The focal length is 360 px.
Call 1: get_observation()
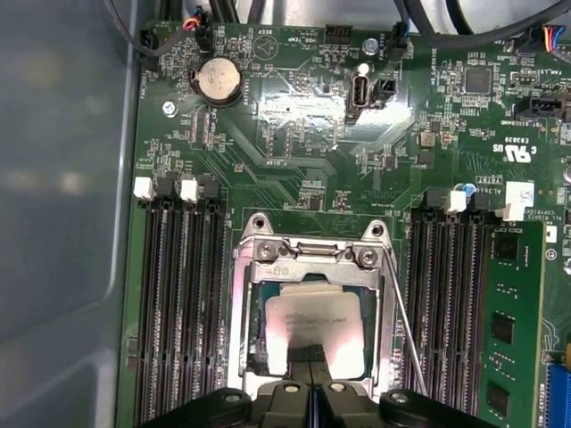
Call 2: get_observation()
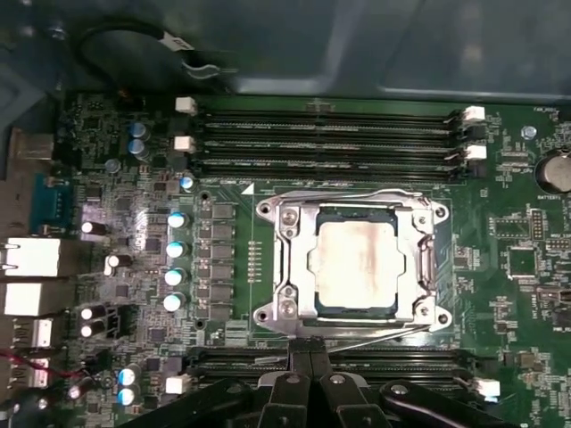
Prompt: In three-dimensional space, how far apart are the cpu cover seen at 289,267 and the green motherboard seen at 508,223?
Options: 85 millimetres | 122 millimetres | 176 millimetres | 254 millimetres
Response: 122 millimetres

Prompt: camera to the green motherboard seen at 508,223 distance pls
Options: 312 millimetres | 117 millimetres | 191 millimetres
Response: 191 millimetres

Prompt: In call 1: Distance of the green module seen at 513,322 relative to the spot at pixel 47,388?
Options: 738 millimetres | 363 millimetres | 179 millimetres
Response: 179 millimetres

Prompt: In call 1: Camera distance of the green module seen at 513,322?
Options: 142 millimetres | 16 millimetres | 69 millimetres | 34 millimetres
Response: 142 millimetres

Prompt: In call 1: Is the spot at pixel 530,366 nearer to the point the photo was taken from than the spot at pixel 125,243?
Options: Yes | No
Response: Yes

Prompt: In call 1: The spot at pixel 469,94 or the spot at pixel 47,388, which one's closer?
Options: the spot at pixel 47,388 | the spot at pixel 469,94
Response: the spot at pixel 47,388

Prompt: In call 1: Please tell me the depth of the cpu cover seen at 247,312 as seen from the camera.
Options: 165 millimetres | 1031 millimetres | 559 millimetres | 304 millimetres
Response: 165 millimetres

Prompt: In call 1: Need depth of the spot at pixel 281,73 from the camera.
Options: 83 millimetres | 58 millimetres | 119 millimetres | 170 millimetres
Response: 170 millimetres

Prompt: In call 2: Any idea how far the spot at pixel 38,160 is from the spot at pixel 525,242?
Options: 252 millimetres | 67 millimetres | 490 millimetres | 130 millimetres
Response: 252 millimetres

